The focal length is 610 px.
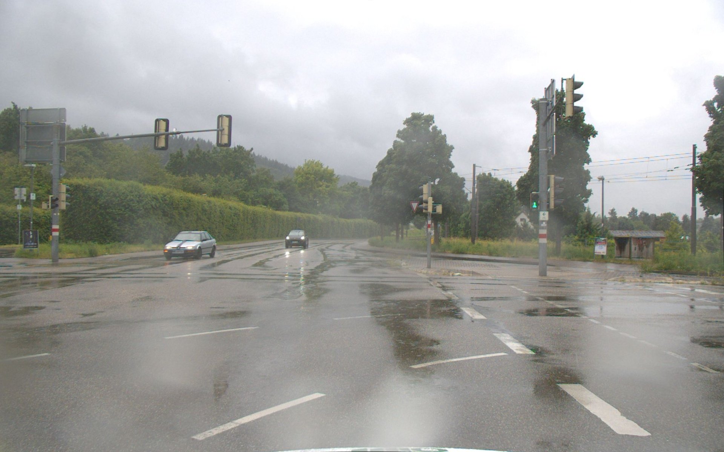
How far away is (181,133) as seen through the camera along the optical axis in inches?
1054

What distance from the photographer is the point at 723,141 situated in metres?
29.8

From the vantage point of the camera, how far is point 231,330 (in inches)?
352

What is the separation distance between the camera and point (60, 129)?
28097 mm

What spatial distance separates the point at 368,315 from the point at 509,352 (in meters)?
3.60

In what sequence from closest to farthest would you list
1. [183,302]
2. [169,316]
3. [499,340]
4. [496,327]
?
[499,340], [496,327], [169,316], [183,302]

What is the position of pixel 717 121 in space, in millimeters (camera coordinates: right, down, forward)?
(17846, -4922, 31099)

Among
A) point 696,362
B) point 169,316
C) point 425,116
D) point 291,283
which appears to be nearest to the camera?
point 696,362

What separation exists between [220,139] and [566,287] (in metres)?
16.3

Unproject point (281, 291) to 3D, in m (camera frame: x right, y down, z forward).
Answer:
(-2.10, 1.59, 14.71)

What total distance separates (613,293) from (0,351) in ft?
44.3

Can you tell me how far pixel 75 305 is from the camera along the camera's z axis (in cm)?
1173

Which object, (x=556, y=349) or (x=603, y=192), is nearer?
(x=556, y=349)

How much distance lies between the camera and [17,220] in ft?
140

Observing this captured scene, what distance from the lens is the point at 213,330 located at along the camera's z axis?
896 centimetres

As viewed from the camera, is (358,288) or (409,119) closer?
(358,288)

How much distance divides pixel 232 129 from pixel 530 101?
1786 centimetres

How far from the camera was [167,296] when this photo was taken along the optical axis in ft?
45.0

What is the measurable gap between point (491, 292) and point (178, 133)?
17.2m

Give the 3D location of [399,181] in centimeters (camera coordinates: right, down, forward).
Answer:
(224, -275, 4311)

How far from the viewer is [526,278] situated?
20043mm

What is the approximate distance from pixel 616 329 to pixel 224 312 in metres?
6.64

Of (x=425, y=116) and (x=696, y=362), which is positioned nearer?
(x=696, y=362)
